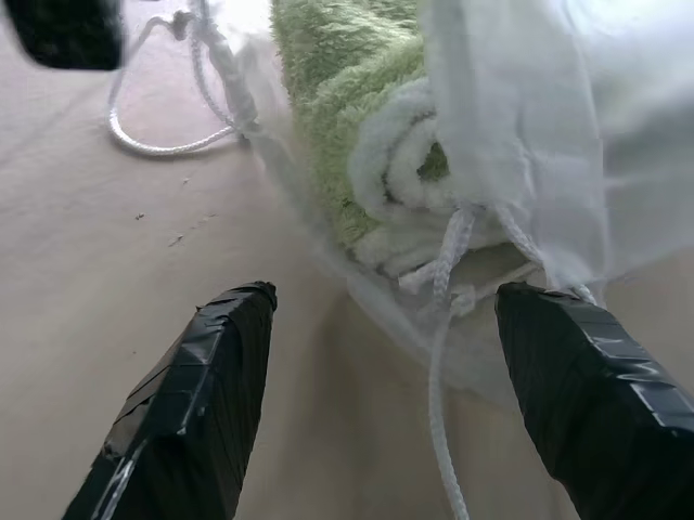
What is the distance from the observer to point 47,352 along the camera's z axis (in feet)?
0.368

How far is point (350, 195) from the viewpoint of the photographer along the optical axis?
105mm

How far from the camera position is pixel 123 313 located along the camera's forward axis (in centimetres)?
11.8

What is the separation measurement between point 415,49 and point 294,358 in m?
0.079

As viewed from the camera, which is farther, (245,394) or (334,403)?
(334,403)

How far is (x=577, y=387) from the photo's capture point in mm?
66

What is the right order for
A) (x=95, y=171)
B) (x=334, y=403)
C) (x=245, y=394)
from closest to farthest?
(x=245, y=394) → (x=334, y=403) → (x=95, y=171)

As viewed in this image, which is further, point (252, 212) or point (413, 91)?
point (252, 212)

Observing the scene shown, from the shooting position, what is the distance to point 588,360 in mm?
64

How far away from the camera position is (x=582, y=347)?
66 mm

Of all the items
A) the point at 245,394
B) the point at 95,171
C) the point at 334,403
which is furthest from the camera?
the point at 95,171

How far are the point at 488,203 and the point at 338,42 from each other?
0.173ft

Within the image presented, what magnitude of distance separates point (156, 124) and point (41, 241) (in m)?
0.056

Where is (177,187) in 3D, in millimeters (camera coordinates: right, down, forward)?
(-55, -25, 143)

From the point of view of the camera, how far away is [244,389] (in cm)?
7.5

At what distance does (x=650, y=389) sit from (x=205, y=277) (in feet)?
0.351

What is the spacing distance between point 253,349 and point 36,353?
7.0cm

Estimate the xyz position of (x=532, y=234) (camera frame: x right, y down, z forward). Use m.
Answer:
(0.041, -0.006, 0.092)

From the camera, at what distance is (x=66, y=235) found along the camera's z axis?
13.2 centimetres

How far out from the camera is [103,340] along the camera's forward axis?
114 mm

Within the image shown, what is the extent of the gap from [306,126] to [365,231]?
31 millimetres

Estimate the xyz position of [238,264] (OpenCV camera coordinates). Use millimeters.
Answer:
(-31, 0, 128)
